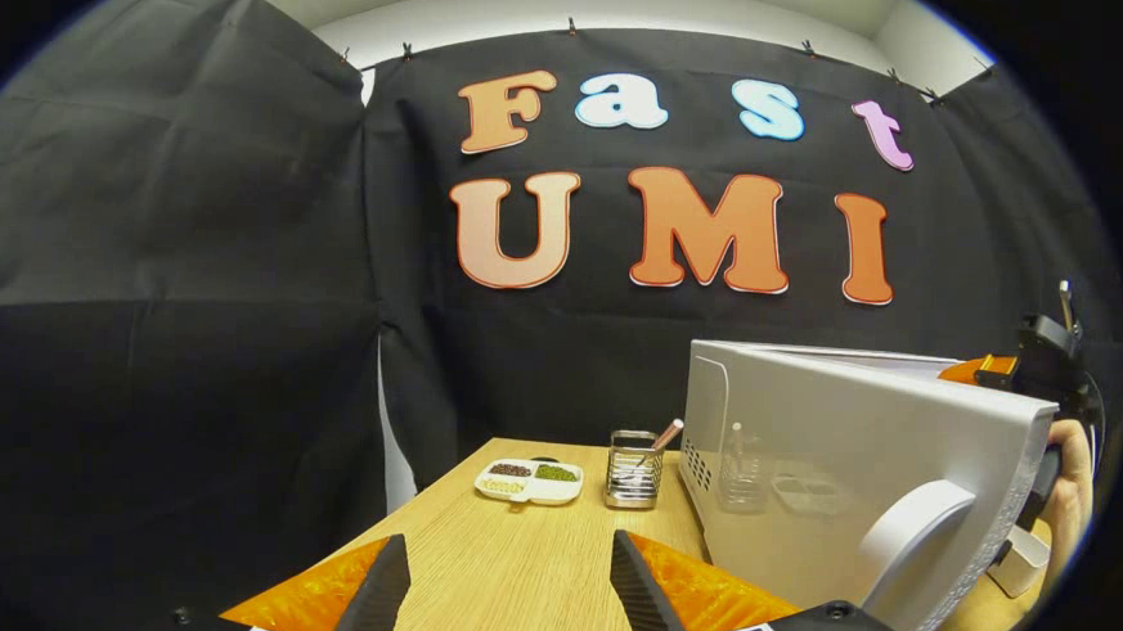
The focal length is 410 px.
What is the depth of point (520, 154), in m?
0.91
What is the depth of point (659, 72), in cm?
78.7
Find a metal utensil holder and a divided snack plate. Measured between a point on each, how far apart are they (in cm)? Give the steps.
Metal utensil holder: at (633, 458), depth: about 55.6 cm
Divided snack plate: at (535, 490), depth: about 58.8 cm
Offset across the image: about 15.1 cm
Depth offset = 58.8 - 55.6 = 3.2 cm
Straight-line distance = sqrt(offset across the image^2 + depth offset^2) = sqrt(15.1^2 + 3.2^2) = 15.4 cm
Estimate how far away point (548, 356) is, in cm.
95.1
